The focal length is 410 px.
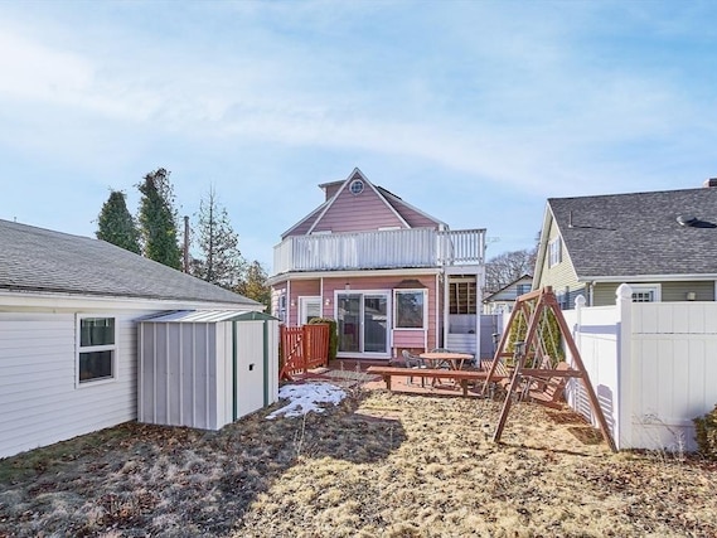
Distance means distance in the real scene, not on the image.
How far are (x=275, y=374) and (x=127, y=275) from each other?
12.1 feet

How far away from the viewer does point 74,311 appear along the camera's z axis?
6345 mm

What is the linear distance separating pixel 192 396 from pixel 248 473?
8.19 feet

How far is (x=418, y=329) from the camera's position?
13.2m

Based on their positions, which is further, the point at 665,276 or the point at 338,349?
the point at 338,349

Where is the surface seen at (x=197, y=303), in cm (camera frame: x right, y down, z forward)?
(-356, 75, 908)

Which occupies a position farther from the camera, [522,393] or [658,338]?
[522,393]

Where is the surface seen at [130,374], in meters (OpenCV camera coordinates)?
(-4.02, 1.87, 7.26)

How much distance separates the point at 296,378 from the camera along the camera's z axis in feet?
36.0

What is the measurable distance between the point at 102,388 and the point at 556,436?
23.6ft

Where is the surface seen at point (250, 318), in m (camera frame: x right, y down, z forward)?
(-2.06, 0.94, 7.82)

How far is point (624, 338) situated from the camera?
5318mm

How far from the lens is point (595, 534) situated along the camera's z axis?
3.38m

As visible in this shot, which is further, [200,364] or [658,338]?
[200,364]

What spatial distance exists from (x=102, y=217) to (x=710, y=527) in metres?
23.7

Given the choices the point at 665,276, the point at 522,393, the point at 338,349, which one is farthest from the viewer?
the point at 338,349

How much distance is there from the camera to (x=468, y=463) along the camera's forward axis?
503 cm

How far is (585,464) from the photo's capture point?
4960 mm

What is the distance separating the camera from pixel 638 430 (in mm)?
5351

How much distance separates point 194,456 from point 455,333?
10.9 metres

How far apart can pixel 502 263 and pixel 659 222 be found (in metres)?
31.8

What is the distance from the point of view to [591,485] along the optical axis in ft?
14.3

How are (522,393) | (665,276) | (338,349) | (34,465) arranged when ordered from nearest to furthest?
(34,465) → (522,393) → (665,276) → (338,349)
